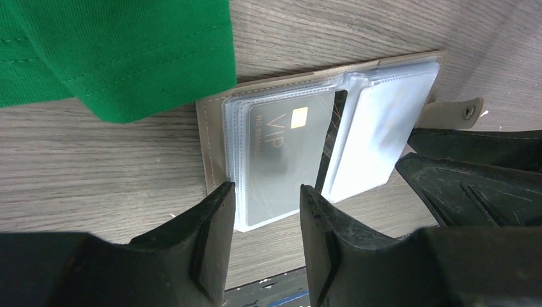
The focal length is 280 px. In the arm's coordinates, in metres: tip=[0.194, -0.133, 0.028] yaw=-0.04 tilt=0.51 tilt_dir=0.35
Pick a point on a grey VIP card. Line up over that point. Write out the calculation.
Grey VIP card: pixel (288, 124)
Where the gripper would land: (261, 181)
Error right in the picture ≈ 0.016 m
Error up in the picture ≈ 0.033 m
Picture right, in the arm's axes = (cos(yaw), sin(yaw)) = (cos(-0.04), sin(-0.04)) = (0.999, -0.040)
Picture up, in the arm's axes = (-sin(yaw), cos(yaw)) = (0.040, 0.999)
Move = error right * picture right + error up * picture up = 0.016 * (0.999, -0.040) + 0.033 * (0.040, 0.999) = (0.017, 0.032) m
Goal = tip + move = (0.194, -0.133) + (0.017, 0.032) = (0.211, -0.101) m
Distance to move = sqrt(0.017^2 + 0.032^2) = 0.036 m
Already lined up (within 0.02 m)? 0.036 >= 0.02, so no
